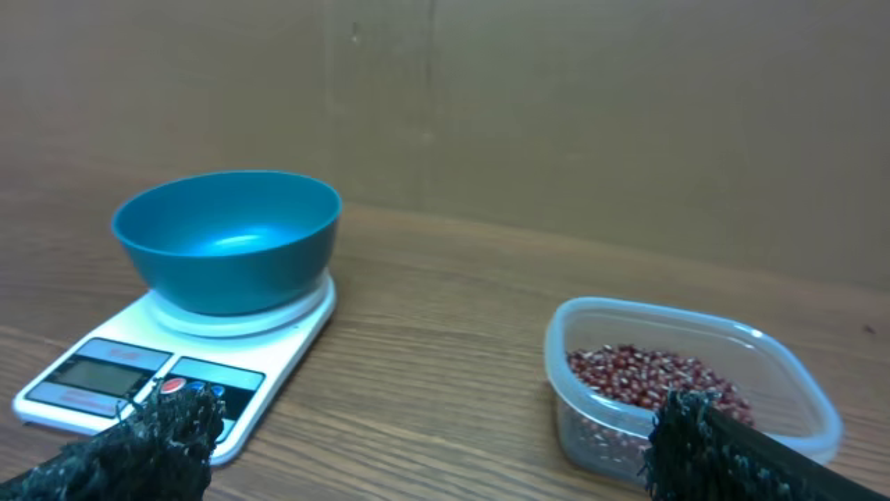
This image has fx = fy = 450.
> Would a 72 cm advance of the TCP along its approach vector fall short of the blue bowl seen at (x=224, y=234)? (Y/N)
N.
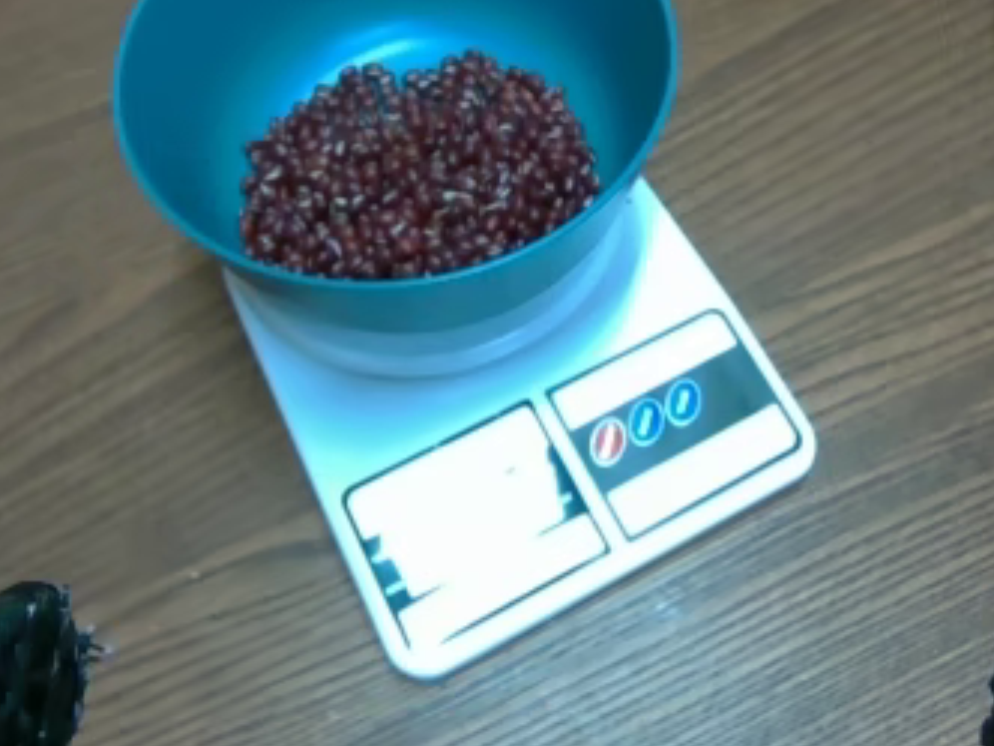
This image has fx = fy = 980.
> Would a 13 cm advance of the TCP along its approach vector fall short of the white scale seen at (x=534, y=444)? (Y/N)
Y.
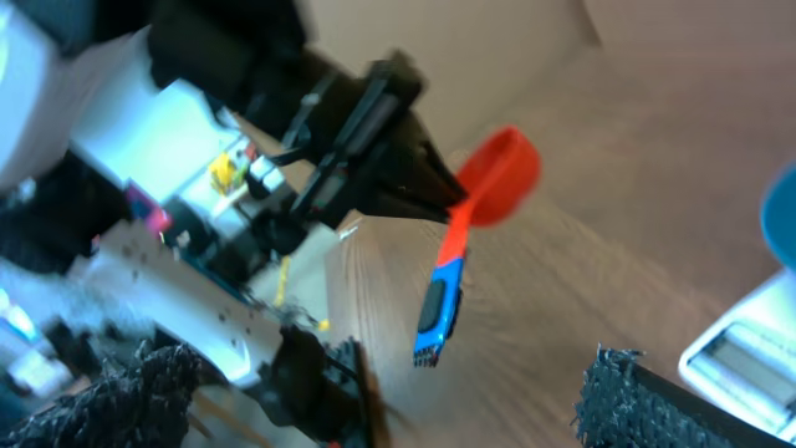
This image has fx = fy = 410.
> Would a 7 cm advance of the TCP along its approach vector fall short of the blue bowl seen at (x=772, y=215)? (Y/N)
Y.
